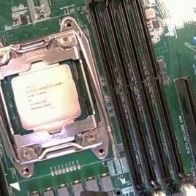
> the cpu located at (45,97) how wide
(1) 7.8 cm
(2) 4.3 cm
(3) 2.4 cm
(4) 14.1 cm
(2)
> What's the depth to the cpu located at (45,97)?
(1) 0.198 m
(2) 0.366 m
(1)
